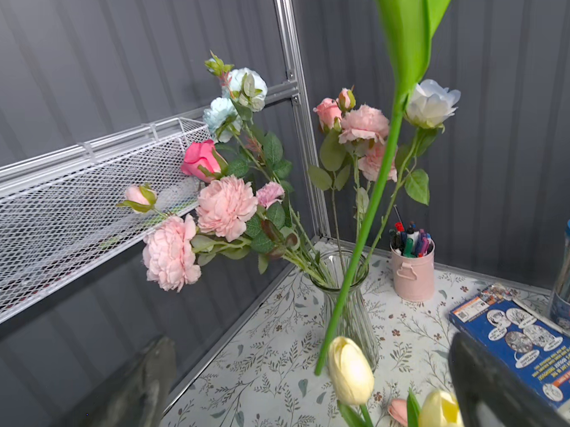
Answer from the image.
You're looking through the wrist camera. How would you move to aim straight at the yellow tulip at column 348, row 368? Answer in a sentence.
For the TCP to aim directly at the yellow tulip at column 348, row 368, the required in-plane correction is 3.0 cm right and 11.8 cm down.

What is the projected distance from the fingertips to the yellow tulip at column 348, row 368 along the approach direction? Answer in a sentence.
The fingertips would come level with the yellow tulip at column 348, row 368 after a forward move of 6.7 cm.

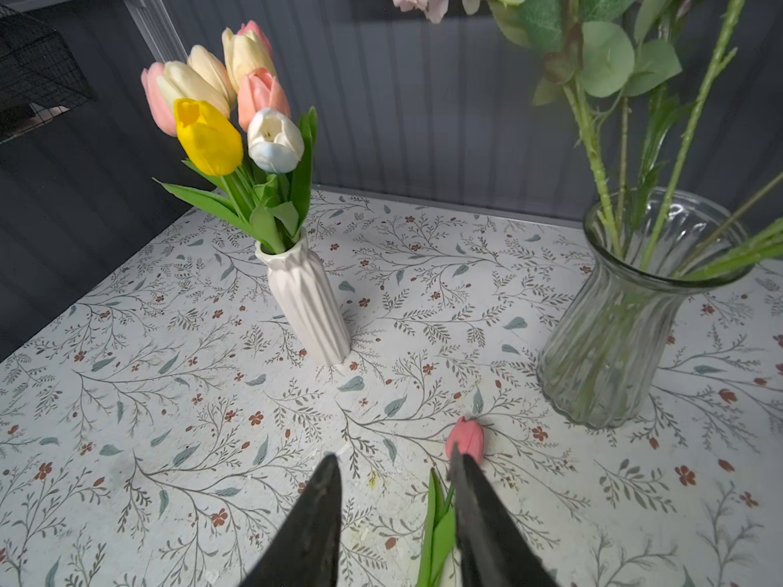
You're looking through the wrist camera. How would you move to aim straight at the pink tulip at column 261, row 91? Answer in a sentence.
For the TCP to aim directly at the pink tulip at column 261, row 91, the required in-plane correction is 9.0 cm left and 9.4 cm up.

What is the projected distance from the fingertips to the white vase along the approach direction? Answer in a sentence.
The fingertips would come level with the white vase after a forward move of 24.2 cm.

